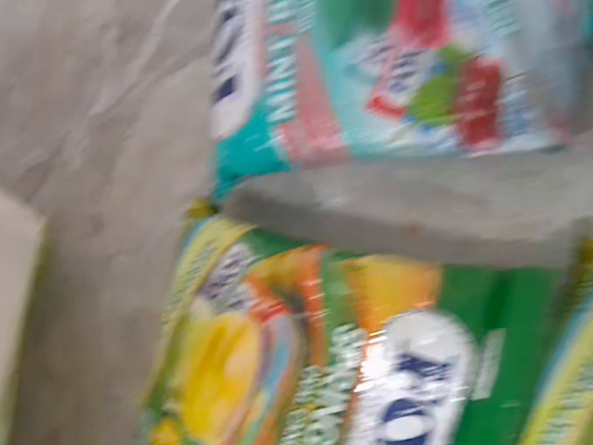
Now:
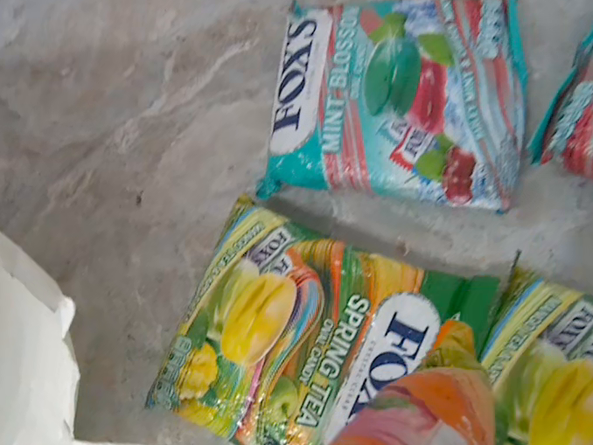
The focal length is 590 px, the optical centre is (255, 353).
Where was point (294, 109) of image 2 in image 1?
[232, 70]
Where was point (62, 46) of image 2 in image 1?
[5, 52]
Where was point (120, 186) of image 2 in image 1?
[78, 212]
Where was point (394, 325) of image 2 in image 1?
[403, 360]
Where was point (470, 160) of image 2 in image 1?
[495, 75]
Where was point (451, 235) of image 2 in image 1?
[488, 196]
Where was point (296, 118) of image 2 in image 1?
[235, 82]
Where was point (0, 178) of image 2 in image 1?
out of view
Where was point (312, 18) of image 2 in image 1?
out of view
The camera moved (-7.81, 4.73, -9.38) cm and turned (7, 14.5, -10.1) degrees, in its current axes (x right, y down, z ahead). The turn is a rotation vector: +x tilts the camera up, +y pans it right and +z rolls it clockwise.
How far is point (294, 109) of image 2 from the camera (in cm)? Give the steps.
In image 1: (232, 70)
Lens distortion: small, but non-square pixels can throw off triangulation
Depth ≈ 34.2 cm
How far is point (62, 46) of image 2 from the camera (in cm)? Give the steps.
In image 1: (5, 52)
Lens distortion: small, but non-square pixels can throw off triangulation
Depth ≈ 45.1 cm
